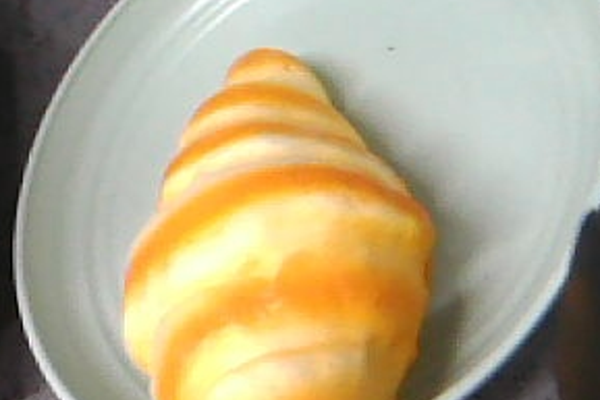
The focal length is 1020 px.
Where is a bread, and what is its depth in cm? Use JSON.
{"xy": [279, 262], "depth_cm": 23.1}
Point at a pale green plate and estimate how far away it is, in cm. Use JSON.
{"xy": [445, 7], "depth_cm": 31.7}
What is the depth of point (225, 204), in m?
0.241
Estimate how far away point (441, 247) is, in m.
0.277
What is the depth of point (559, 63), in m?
0.278
